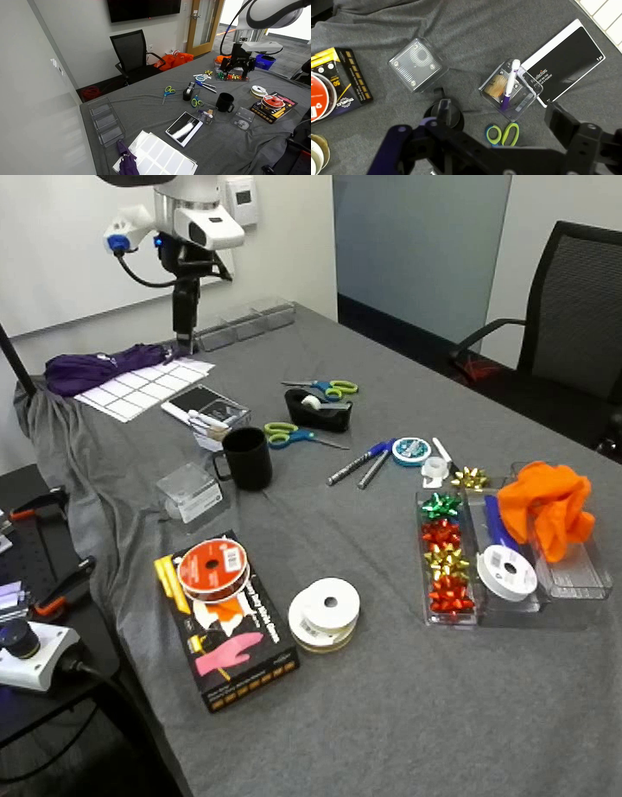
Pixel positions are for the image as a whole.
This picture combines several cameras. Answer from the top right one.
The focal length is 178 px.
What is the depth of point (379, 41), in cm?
42.5
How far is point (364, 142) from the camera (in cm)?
45.3
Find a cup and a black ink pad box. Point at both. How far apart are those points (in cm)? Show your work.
Cup: at (460, 123), depth ≈ 41.6 cm
Black ink pad box: at (565, 66), depth ≈ 44.5 cm
Gap across the image ≈ 29.7 cm
Depth gap = 44.5 - 41.6 = 2.9 cm
Straight-line distance = √(gap across the image² + depth gap²) = √(29.7² + 2.9²) = 29.8 cm
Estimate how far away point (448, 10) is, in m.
0.43
